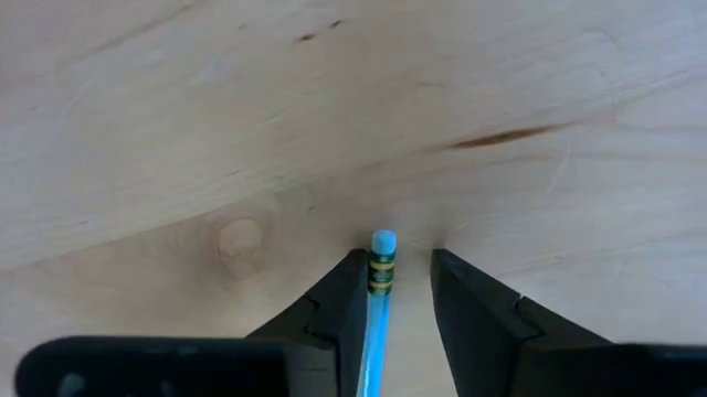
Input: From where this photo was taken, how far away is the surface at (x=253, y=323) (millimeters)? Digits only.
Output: 116
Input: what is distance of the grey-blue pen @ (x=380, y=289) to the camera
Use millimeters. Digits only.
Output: 103
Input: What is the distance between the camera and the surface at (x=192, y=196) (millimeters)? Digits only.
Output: 98
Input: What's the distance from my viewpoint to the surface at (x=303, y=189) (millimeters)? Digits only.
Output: 94
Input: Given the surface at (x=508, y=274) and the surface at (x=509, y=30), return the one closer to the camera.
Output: surface at (x=509, y=30)
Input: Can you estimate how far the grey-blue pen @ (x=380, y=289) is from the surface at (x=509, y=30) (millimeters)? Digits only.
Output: 72
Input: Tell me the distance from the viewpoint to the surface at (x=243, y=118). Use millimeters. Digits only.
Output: 87
